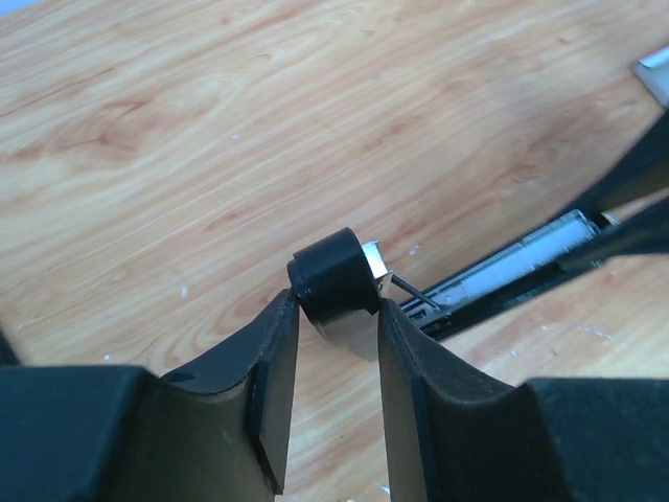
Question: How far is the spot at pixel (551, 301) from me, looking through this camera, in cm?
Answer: 29.0

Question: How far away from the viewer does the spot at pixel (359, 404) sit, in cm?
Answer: 26.8

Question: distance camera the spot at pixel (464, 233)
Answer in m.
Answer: 0.302

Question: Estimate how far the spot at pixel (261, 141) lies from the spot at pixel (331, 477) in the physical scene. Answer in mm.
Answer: 243

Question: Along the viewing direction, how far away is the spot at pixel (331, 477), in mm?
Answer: 255

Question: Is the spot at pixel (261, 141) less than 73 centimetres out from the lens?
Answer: yep

